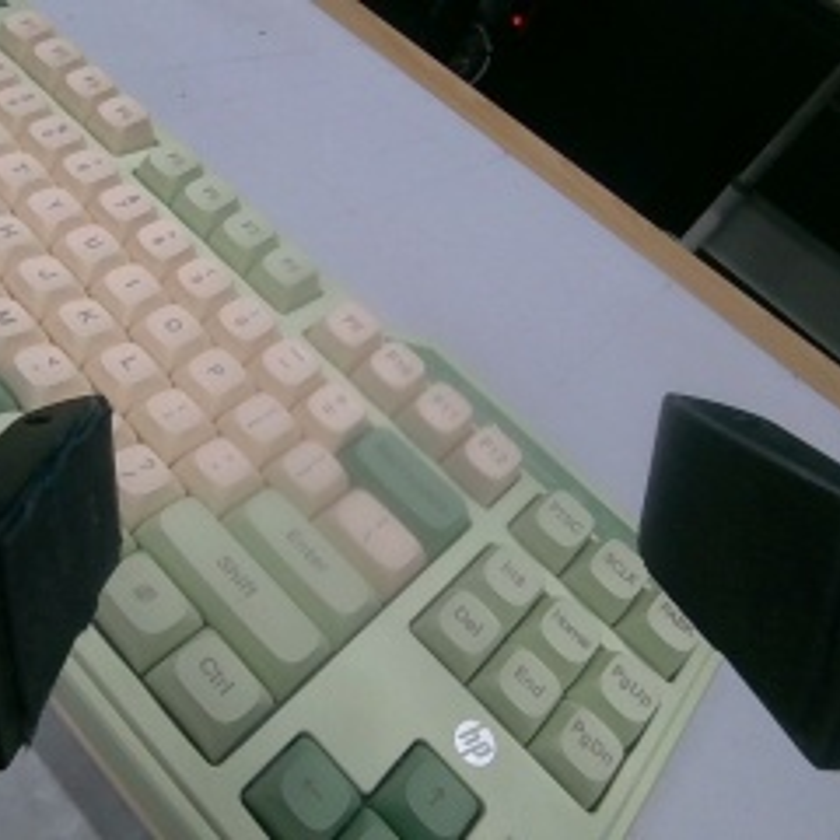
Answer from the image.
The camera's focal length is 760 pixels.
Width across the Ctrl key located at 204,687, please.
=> Looks like 0.021 m.
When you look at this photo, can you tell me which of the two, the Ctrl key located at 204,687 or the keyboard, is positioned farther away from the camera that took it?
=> The keyboard is deeper.
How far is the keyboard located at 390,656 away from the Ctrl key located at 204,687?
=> I get 0.047 m.
